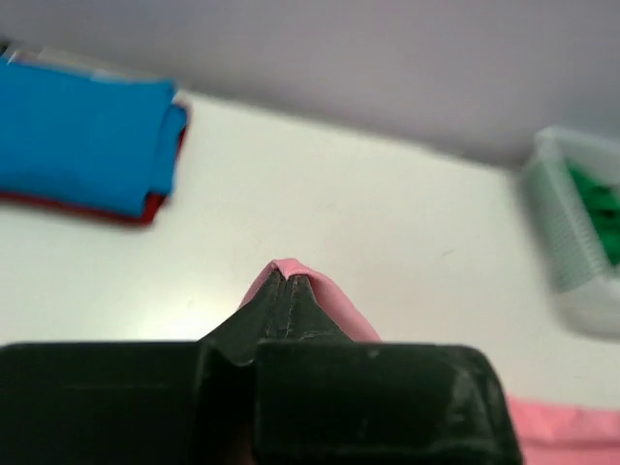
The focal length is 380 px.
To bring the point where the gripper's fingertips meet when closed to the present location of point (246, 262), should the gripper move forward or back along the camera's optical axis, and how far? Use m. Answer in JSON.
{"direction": "forward", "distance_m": 0.363}

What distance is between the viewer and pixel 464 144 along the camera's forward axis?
0.752 meters

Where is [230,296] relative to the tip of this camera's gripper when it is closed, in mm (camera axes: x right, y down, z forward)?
(-87, 60, 333)

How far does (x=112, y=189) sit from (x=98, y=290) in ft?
0.391

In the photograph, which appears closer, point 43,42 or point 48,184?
point 48,184

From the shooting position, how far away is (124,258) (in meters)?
0.468

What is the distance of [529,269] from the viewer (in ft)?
2.153

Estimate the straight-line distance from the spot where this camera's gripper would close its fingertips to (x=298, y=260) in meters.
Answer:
0.387

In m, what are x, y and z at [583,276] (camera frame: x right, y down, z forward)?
(0.433, 0.062, 0.579)

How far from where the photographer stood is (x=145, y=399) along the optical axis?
32 mm

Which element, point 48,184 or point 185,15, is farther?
point 185,15

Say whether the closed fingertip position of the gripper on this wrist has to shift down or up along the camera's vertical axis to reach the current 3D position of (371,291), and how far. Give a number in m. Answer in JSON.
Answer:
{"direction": "down", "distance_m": 0.062}

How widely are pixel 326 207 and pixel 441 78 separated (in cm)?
29.0

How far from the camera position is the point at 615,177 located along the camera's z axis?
0.773 m

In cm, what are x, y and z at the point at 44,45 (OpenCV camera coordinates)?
(-40.9, -30.2, 59.4)

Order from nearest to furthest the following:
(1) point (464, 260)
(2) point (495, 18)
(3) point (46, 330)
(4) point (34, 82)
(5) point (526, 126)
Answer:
(3) point (46, 330), (4) point (34, 82), (2) point (495, 18), (1) point (464, 260), (5) point (526, 126)

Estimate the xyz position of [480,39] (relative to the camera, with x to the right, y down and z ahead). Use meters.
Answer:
(0.267, -0.296, 0.566)

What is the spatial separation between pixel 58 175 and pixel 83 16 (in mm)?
285

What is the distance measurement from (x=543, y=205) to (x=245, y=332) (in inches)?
29.39

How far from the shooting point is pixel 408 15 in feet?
1.764

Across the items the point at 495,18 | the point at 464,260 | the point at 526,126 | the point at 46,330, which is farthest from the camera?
the point at 526,126

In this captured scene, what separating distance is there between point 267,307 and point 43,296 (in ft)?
1.402

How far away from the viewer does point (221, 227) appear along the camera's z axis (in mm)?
527

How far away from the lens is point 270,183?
1.929 feet

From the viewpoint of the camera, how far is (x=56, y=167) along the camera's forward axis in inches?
16.94

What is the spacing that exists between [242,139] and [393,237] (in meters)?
0.289

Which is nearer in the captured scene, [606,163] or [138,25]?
[138,25]
